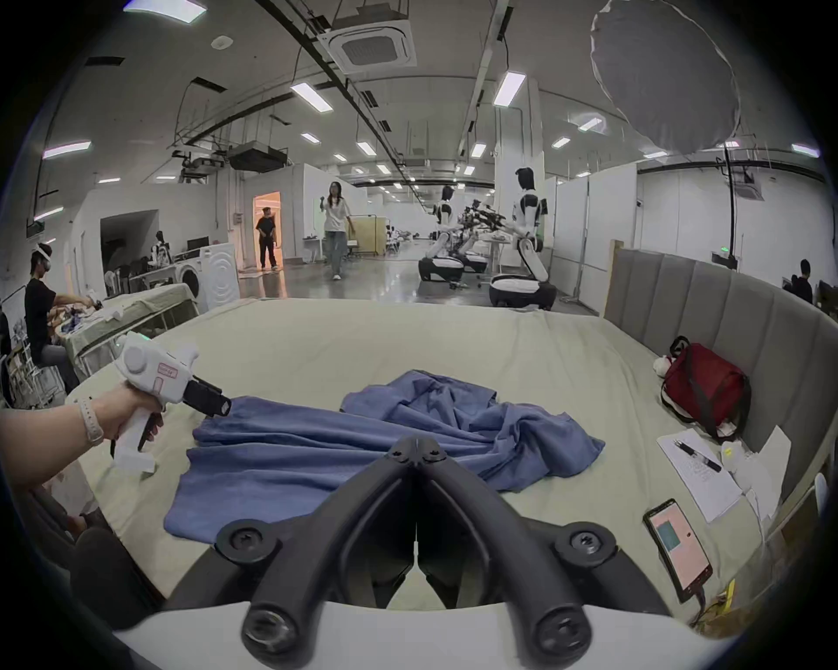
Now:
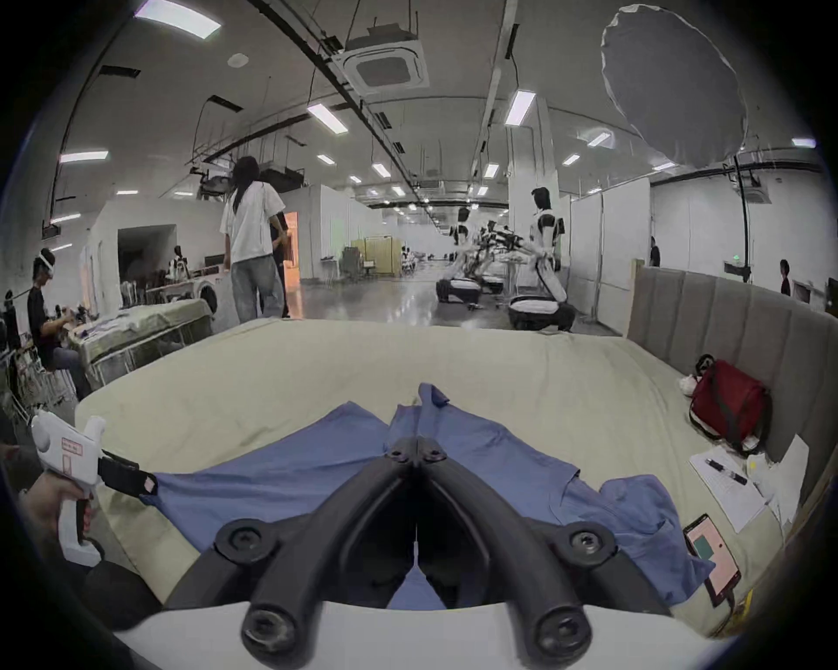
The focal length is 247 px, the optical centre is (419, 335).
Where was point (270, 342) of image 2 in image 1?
[248, 321]
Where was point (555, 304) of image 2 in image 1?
[536, 283]
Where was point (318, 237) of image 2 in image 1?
[301, 217]
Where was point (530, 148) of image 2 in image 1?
[519, 129]
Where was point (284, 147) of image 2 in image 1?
[267, 126]
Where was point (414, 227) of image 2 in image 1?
[399, 206]
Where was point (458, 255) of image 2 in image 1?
[440, 234]
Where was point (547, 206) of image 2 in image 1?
[531, 186]
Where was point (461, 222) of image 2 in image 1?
[444, 200]
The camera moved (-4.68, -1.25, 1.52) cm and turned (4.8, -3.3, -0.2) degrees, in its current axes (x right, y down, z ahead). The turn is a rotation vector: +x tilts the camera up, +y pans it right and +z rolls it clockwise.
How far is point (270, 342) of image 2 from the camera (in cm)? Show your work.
Match in image 1: (248, 321)
Lens distortion: too large to triangulate
Depth ~ 87.5 cm
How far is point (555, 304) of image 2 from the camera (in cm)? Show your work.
Match in image 1: (536, 283)
Lens distortion: too large to triangulate
Depth ~ 227.5 cm
